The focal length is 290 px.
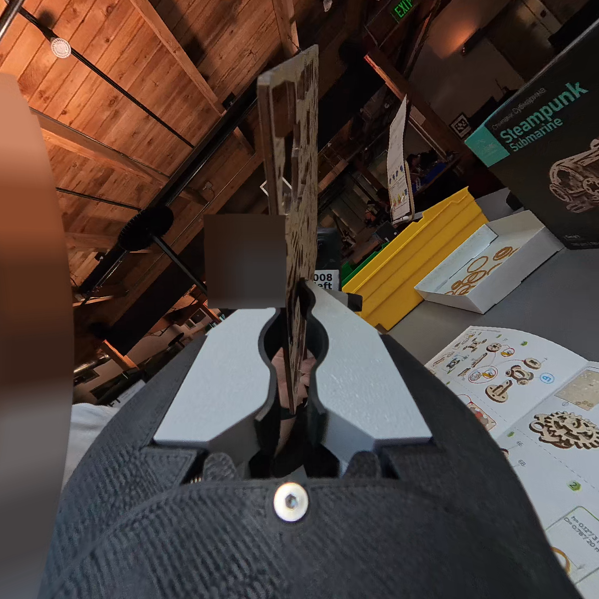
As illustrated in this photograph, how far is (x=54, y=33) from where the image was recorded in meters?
2.02

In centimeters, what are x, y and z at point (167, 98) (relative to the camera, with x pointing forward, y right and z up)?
(320.3, -147.5, 223.6)

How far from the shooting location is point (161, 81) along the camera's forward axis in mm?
2979

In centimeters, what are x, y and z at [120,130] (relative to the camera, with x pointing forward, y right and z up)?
(306.9, -192.8, 180.8)

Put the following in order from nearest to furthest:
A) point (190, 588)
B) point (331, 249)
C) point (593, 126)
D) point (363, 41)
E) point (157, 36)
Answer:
1. point (190, 588)
2. point (593, 126)
3. point (331, 249)
4. point (157, 36)
5. point (363, 41)

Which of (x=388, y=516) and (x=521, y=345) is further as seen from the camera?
(x=521, y=345)

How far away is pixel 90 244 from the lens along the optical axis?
375.6 centimetres

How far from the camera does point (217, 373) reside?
0.08 metres

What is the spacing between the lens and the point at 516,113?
0.812 feet

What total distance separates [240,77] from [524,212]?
4521 millimetres

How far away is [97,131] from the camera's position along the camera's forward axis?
113.53 inches

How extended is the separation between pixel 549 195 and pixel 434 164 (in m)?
4.44

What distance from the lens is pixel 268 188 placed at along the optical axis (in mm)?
91

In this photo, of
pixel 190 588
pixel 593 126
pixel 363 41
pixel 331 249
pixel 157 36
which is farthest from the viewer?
pixel 363 41

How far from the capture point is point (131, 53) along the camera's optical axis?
8.404ft

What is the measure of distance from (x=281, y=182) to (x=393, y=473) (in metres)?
0.09

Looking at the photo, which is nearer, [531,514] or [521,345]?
[531,514]

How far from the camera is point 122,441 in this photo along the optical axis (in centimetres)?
6.3

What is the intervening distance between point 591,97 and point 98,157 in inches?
141.01

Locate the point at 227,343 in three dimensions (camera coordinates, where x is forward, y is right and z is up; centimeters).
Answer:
(9.1, -2.3, -1.4)

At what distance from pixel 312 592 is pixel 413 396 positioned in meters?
0.05

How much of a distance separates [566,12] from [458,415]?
7.06 metres

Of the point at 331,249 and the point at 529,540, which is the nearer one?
the point at 529,540
